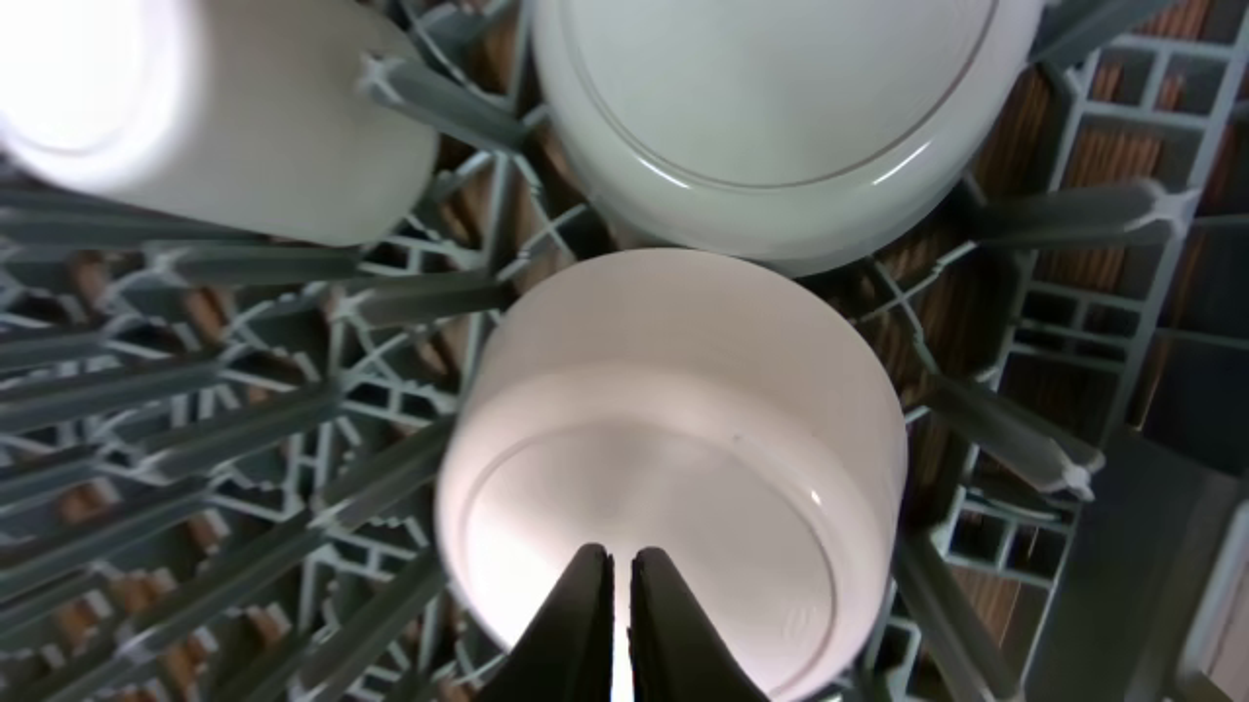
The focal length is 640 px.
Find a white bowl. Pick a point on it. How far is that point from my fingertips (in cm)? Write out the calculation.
Where the fingertips would meet: at (617, 580), depth ≈ 9.5 cm
White bowl: at (773, 123), depth ≈ 12.1 cm
Ahead = object depth − fingertip depth = 12.1 − 9.5 = 2.6 cm
Right of the fingertips ≈ 3.0 cm
Down from the fingertips ≈ -7.8 cm
Distance = √(ahead² + right² + down²) = √(2.6² + 3.0² + (-7.8)²) = 8.8 cm
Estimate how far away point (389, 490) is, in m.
0.173
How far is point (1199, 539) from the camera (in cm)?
15.5
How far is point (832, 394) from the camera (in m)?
0.130
